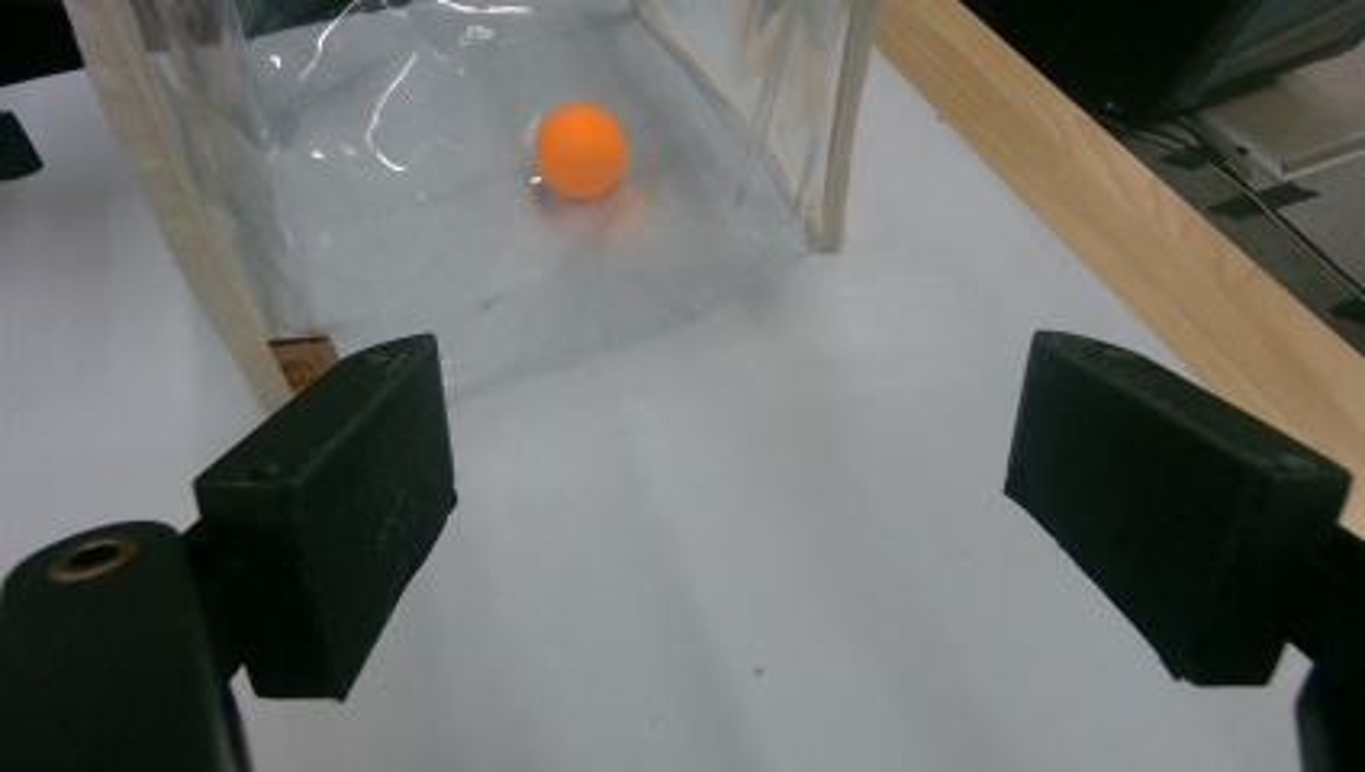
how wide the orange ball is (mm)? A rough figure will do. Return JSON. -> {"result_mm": 40}
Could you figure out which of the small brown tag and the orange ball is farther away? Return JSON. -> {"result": "orange ball"}
